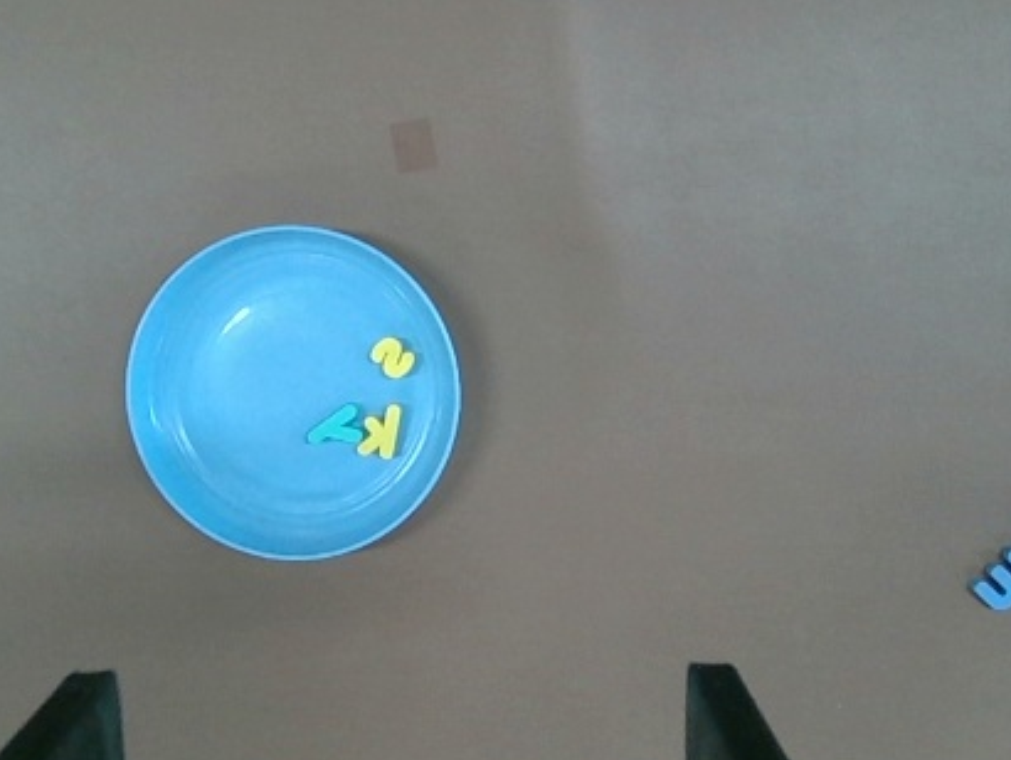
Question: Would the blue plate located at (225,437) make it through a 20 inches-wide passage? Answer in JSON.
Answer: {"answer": true}

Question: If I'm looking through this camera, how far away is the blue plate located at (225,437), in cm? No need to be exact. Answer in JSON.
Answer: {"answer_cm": 59}

